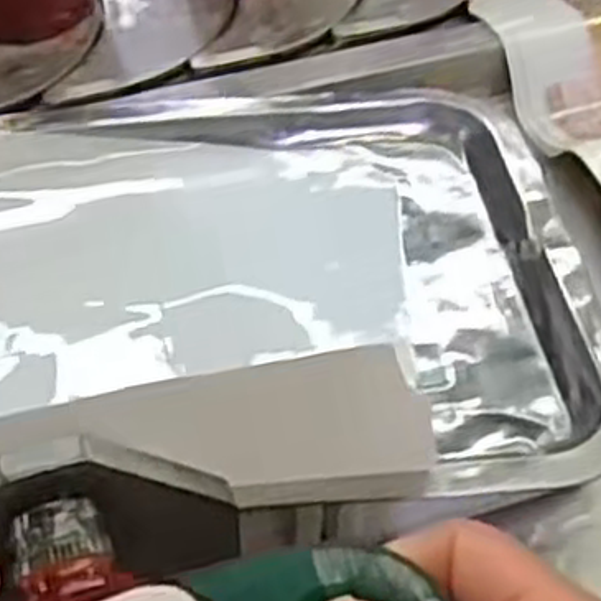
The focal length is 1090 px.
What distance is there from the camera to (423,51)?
1.800 ft

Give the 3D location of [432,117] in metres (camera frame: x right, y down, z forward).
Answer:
(0.056, -0.079, 0.473)

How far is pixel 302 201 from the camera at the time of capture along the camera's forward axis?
1.482 feet

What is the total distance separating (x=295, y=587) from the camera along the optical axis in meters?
0.249

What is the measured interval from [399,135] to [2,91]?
7.87 inches

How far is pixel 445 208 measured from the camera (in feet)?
1.471

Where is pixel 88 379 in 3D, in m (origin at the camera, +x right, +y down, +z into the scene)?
(-0.076, 0.028, 0.386)

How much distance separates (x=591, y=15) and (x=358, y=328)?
0.248m

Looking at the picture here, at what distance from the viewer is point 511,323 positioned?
406 millimetres

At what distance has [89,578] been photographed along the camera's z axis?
0.266 m

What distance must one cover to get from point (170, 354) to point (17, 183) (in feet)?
0.378

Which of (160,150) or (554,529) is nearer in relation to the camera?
(554,529)

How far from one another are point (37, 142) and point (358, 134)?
5.52 inches

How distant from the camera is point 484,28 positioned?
0.554m

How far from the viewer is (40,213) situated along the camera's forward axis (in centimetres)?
44.3

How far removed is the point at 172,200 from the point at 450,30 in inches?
7.63

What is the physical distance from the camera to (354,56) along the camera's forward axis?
1.814ft

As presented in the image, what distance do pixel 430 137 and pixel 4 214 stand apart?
184 mm

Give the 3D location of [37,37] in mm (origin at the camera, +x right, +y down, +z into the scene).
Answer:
(-141, -141, 564)
